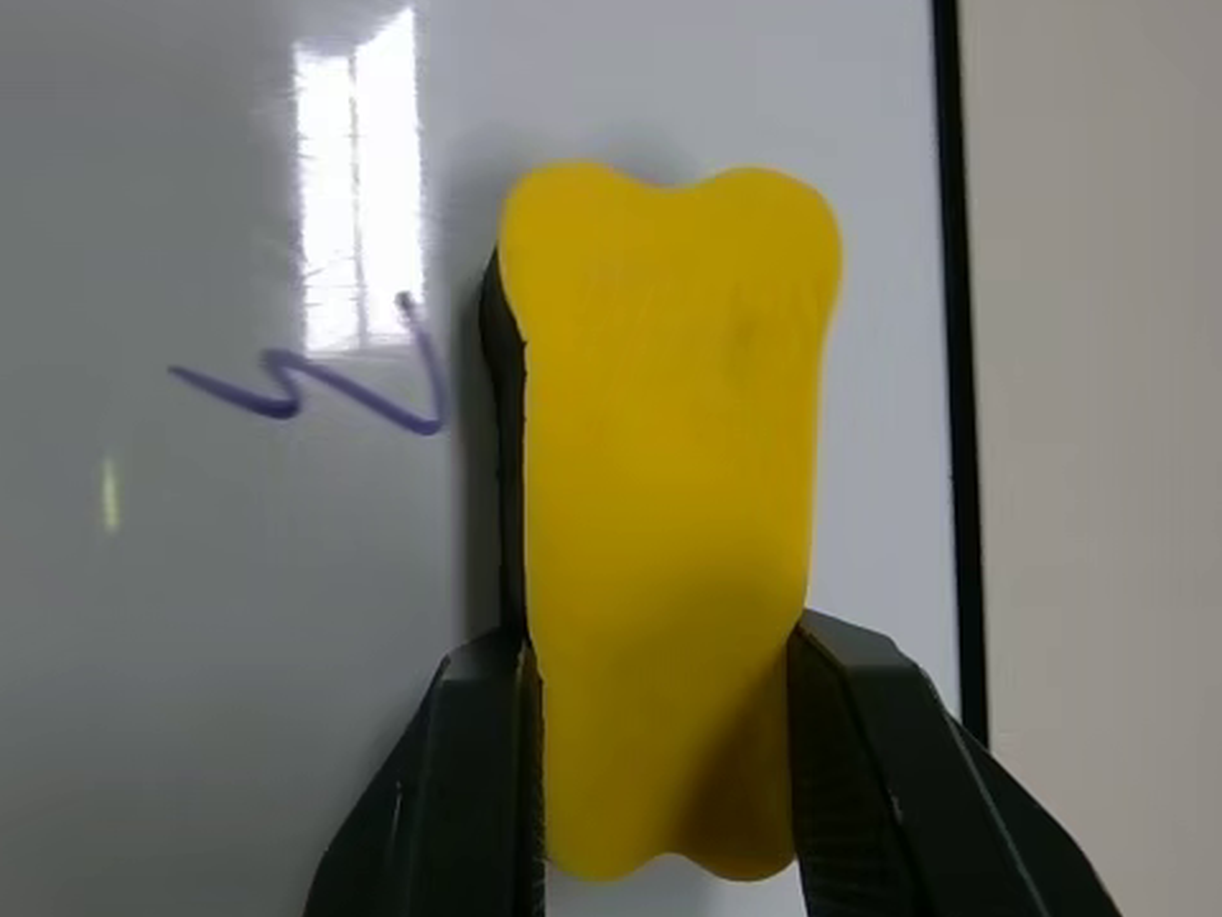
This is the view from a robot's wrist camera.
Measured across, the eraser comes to 0.03m.
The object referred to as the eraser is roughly 0.06m long.
